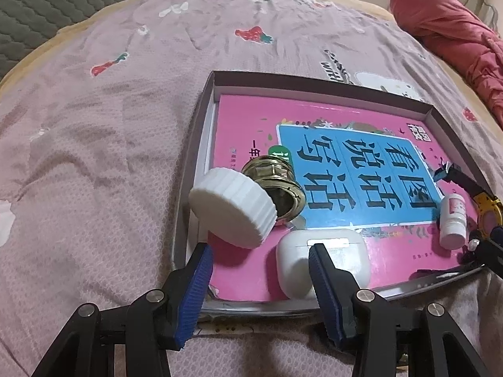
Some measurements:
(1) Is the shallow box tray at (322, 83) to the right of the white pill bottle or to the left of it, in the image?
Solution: left
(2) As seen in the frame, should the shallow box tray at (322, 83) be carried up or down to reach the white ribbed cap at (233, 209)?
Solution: down
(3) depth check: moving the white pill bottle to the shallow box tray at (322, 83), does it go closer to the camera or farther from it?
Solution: farther
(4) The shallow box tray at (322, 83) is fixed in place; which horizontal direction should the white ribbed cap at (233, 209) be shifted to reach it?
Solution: right
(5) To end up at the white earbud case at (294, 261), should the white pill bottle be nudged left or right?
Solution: left
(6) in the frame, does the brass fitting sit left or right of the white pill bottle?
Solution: left
